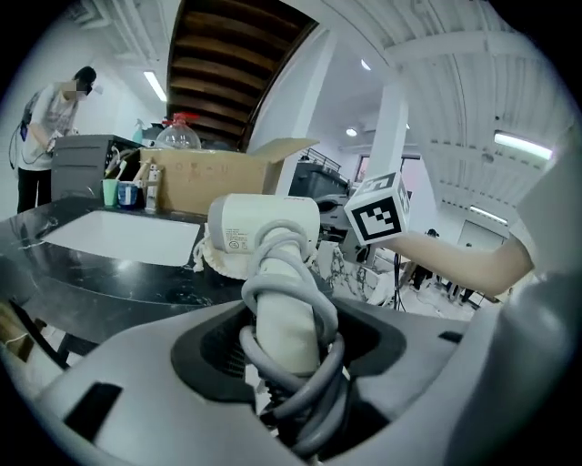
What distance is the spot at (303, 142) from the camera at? I'd estimate 61.8 cm.
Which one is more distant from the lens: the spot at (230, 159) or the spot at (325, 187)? The spot at (325, 187), it's more distant.
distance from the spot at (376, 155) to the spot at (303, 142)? The distance is about 101.2 cm.
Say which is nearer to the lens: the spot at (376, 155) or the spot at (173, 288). The spot at (173, 288) is in front.
